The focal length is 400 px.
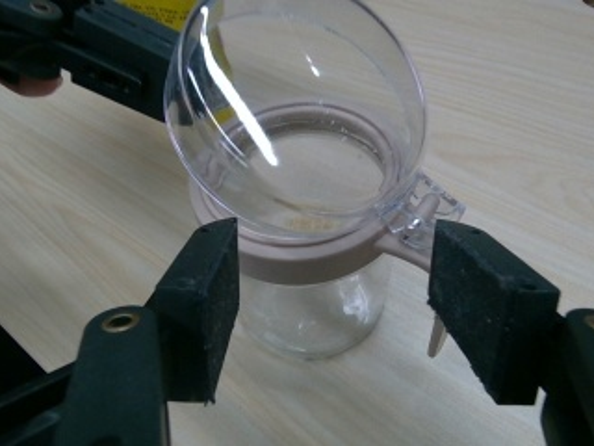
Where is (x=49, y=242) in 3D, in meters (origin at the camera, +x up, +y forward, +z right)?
(-0.012, 0.254, -0.156)

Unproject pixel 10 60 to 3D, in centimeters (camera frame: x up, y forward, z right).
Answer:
(4.5, 11.2, -8.0)

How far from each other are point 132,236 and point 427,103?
0.230m

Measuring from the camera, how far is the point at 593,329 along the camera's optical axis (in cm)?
6.4

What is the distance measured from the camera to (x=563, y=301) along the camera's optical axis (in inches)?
7.98

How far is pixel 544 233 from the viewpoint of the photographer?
0.747 feet

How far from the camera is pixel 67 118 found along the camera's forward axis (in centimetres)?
33.0

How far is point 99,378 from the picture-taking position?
0.053 metres

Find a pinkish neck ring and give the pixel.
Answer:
(316, 253)

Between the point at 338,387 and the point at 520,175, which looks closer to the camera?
the point at 338,387

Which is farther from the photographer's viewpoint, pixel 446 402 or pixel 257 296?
pixel 257 296

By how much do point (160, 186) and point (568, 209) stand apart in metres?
0.257

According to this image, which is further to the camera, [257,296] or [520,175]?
[520,175]

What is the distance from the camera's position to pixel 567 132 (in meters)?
0.273

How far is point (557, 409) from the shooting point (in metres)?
0.066

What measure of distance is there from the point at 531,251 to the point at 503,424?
0.313ft

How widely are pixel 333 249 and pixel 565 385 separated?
2.72 inches

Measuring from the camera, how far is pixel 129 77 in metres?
0.117
